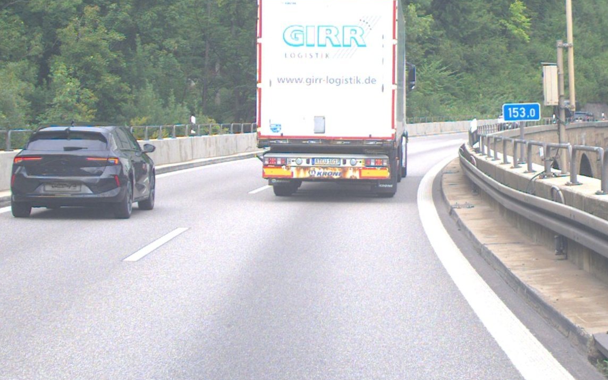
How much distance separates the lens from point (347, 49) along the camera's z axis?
32.2 meters

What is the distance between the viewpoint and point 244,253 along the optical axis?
20493mm

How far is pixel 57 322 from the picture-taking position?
13534mm

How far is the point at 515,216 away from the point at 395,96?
6.77 m

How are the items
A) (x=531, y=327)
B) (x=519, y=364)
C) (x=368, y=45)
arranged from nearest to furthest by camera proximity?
(x=519, y=364), (x=531, y=327), (x=368, y=45)

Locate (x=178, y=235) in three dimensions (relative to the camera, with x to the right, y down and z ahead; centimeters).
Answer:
(-159, 58, 2307)

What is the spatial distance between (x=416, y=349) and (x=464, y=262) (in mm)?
7268

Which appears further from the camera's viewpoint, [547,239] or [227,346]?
[547,239]

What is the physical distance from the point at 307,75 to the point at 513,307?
57.8ft

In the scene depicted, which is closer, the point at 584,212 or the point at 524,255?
the point at 584,212

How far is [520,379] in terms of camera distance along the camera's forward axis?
10812 mm

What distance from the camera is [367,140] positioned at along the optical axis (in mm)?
32222

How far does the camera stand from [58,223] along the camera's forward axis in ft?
82.8

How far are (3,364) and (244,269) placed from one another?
707 centimetres

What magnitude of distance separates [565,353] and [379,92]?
66.5ft

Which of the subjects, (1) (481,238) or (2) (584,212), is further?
(1) (481,238)

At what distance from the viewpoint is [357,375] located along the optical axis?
11.1m

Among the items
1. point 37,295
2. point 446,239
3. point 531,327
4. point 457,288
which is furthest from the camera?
point 446,239

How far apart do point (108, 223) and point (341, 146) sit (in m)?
11.3

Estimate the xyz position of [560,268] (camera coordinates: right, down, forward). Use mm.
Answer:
(2386, 726, 16914)

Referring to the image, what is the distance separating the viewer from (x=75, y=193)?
1018 inches

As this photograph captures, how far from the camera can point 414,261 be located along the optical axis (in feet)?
64.3

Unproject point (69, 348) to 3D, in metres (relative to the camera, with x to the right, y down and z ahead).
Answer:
(-1.54, 1.04, 11.99)
